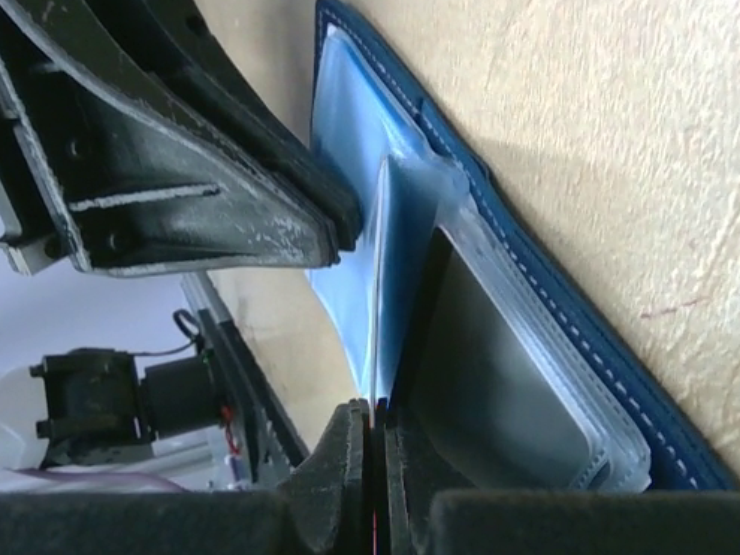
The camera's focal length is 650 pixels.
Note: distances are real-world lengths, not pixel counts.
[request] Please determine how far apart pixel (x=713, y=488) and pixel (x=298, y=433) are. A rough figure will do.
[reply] 30 cm.
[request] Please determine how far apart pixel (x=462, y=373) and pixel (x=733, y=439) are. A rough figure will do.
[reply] 6 cm.
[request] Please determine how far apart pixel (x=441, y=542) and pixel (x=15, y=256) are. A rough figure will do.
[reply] 19 cm.
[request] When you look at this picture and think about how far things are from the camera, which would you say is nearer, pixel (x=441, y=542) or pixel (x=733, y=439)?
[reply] Pixel (x=441, y=542).
